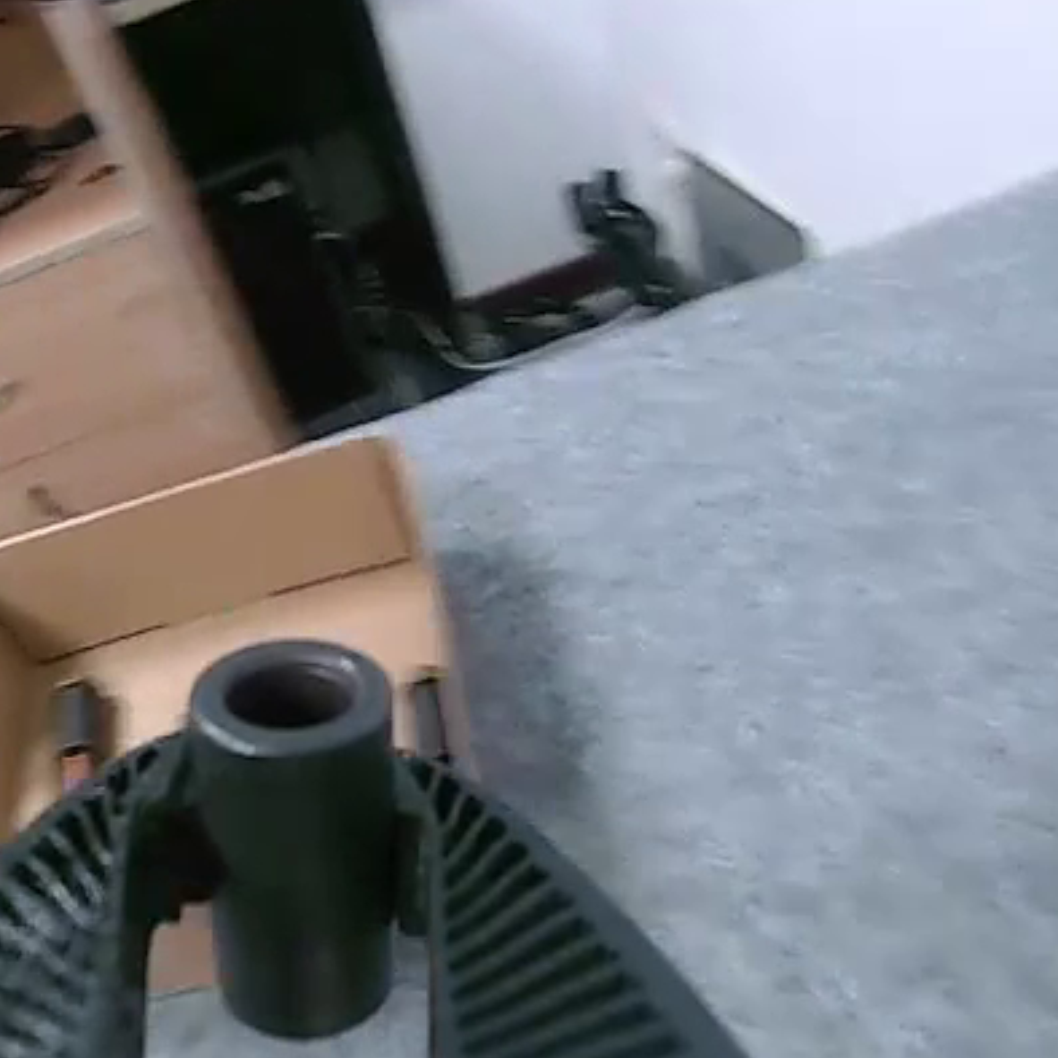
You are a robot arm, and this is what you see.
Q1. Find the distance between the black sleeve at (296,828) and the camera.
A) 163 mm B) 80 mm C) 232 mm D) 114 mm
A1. D)

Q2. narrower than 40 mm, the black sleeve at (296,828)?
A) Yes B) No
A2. A)

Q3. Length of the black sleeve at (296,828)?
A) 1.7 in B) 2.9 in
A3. A)

